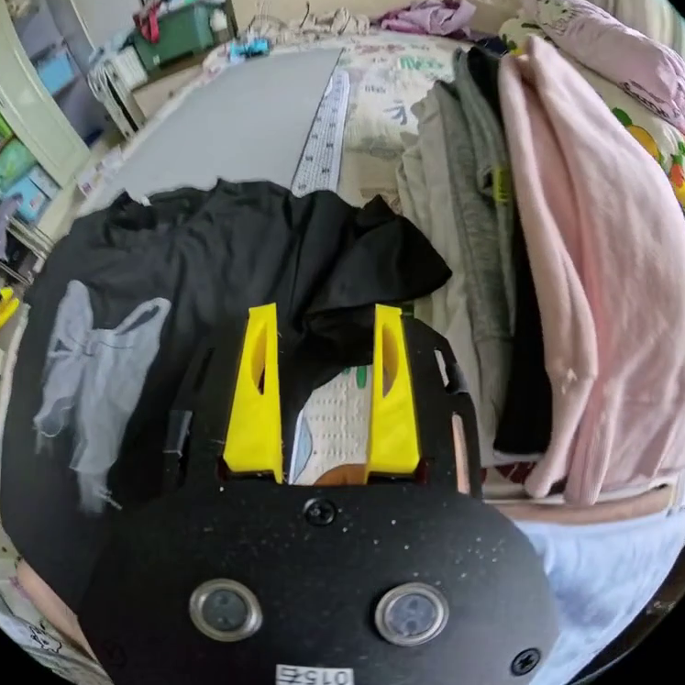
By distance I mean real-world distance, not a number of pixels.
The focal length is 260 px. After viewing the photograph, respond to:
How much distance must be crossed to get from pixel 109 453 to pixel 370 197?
0.433 m

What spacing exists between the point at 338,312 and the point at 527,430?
179 millimetres

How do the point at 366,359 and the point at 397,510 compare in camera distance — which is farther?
the point at 366,359

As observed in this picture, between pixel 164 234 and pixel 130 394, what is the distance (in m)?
0.216

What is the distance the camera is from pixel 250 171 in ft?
1.027

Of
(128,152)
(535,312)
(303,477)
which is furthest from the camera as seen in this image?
(128,152)

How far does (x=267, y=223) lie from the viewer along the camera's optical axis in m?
0.265

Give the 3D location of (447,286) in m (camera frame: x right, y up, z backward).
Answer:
(0.091, 0.046, -0.207)

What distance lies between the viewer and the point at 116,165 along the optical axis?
0.395 metres

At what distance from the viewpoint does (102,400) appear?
212 mm

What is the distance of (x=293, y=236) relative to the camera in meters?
0.259

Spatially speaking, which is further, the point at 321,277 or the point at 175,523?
the point at 321,277

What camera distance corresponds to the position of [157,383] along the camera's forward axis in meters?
0.218

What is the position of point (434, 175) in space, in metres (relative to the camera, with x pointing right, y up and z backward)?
(0.105, 0.178, -0.234)

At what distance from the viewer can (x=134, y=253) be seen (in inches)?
10.66

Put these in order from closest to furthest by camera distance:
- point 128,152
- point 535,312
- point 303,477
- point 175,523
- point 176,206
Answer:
point 175,523, point 535,312, point 303,477, point 176,206, point 128,152

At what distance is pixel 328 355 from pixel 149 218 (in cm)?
34.2

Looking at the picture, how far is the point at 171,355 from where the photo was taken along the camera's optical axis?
227mm

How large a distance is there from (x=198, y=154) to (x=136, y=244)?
8.96 inches

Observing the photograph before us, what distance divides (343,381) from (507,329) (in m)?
0.141

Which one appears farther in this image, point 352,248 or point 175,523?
point 352,248

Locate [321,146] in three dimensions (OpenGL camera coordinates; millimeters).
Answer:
(-28, 306, -326)

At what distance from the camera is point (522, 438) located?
0.145 m
